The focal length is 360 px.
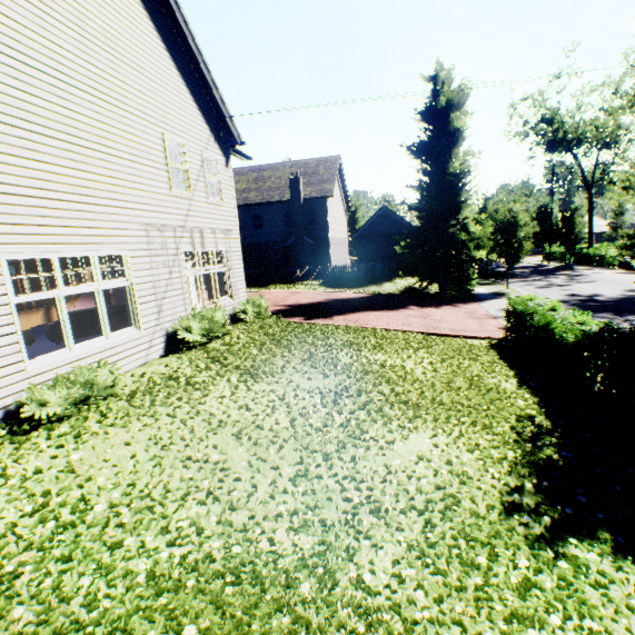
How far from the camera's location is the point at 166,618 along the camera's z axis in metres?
3.35

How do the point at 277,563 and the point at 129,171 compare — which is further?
the point at 129,171

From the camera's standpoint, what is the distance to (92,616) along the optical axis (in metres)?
3.30

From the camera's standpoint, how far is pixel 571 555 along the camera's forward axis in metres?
4.02

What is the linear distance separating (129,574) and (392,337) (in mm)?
10870

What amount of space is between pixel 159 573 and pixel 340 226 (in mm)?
35759

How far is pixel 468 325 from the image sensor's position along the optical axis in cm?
1604

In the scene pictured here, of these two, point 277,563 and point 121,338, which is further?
point 121,338

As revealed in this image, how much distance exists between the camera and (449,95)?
2128cm

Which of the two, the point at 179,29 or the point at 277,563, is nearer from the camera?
the point at 277,563

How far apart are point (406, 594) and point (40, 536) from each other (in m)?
4.11

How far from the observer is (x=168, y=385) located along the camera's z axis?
747 cm

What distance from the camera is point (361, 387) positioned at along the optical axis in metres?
8.64

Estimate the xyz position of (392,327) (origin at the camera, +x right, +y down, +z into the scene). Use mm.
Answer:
(3206, 431, 15061)

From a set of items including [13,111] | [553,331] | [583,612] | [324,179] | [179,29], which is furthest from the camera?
[324,179]

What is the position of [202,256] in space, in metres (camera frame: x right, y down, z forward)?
(-5.11, -2.75, 16.22)

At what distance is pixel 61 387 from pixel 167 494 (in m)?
3.20

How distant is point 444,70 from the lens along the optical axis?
2197 cm

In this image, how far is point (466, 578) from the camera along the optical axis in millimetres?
3738

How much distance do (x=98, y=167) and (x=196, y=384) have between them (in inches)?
207

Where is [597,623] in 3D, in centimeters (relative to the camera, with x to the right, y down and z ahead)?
(268, 292, 330)

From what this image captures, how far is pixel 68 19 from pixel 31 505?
9.03 meters

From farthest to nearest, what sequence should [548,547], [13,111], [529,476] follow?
[13,111]
[529,476]
[548,547]
